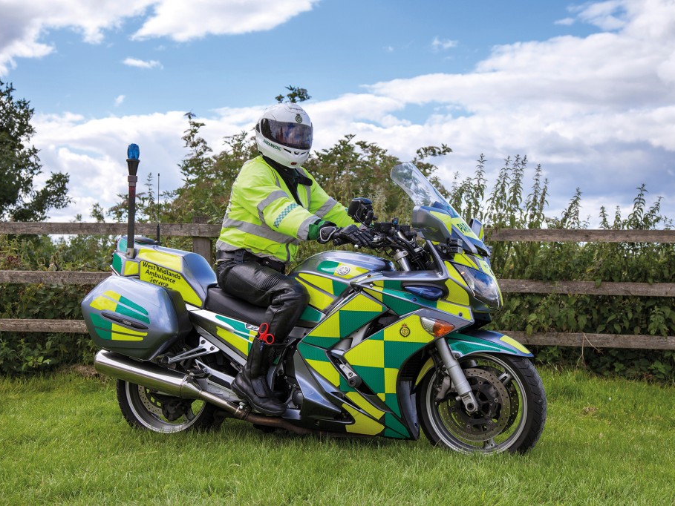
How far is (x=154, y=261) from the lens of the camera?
5102mm

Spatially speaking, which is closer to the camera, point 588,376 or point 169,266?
point 169,266

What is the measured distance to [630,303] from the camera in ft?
24.5

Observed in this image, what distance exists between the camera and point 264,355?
456 centimetres

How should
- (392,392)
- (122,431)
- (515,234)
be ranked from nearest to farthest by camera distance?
(392,392) < (122,431) < (515,234)

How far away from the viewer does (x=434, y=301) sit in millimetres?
4336

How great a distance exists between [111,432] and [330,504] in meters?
2.29

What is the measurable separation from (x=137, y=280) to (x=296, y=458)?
1.74 meters

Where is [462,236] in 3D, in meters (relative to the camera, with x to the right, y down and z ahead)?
(0.76, -0.10, 4.37)

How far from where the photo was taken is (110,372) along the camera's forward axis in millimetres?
5083

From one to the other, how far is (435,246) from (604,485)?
163 cm

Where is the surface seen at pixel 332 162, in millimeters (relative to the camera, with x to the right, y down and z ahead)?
(-86, -1496, 11992)

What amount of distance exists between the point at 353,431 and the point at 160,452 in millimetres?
1266

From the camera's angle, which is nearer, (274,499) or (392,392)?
(274,499)

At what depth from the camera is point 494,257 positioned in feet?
25.1

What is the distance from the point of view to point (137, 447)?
487 centimetres

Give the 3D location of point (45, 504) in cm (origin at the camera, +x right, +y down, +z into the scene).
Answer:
(-158, 136, 392)

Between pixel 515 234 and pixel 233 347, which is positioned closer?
pixel 233 347

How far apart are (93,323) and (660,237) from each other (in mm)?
5421

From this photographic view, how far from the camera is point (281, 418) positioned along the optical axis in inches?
184

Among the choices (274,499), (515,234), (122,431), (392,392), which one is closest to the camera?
(274,499)

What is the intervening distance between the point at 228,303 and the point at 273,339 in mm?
507

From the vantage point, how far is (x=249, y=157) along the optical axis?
1098cm
